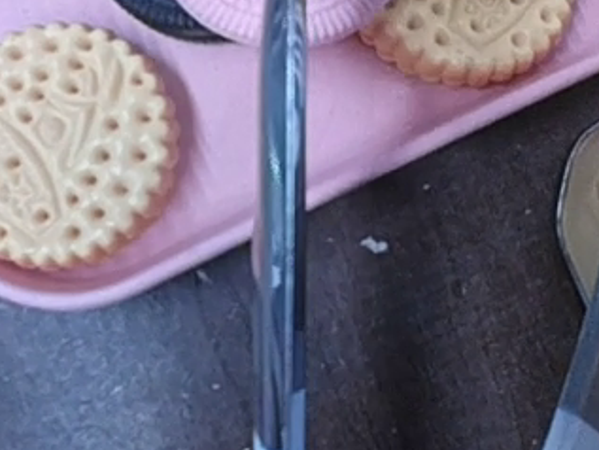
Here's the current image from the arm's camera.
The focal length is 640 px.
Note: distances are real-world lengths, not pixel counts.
Question: Checking: how far is the spot at (33, 106) from the spot at (524, 142)? No need to be exact.
Answer: My estimate is 4 inches.

Question: How far would I have to move to get from the spot at (497, 324) to the spot at (51, 76) in a straight line? No need to be exact.
Answer: About 4 inches, straight-line.

Question: distance from camera to the spot at (188, 4)? No need to be exact.
Answer: It's 4 inches away.

Question: What depth would a depth sensor at the camera report for the spot at (33, 106)? No need to be exact.
Answer: Depth: 4 inches.

